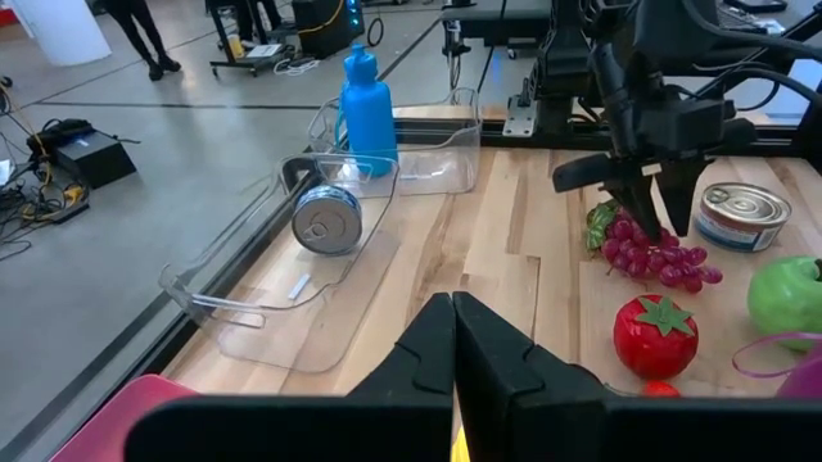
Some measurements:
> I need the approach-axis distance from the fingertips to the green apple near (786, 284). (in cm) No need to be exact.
22
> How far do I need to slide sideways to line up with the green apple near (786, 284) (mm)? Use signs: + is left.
-311
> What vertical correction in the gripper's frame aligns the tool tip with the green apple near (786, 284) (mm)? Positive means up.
-106
